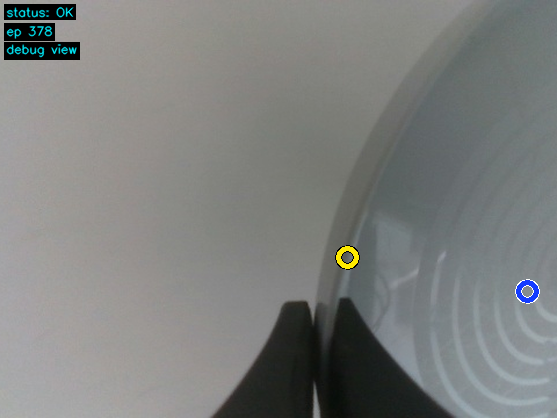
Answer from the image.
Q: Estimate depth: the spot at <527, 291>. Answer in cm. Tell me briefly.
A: The depth of the spot at <527, 291> is 15.7 cm.
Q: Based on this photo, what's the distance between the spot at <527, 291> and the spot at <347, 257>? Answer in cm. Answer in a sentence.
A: The vector from the spot at <527, 291> to the spot at <347, 257> has a length of 6.0 cm.
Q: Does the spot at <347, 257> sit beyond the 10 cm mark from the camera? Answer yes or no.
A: Yes.
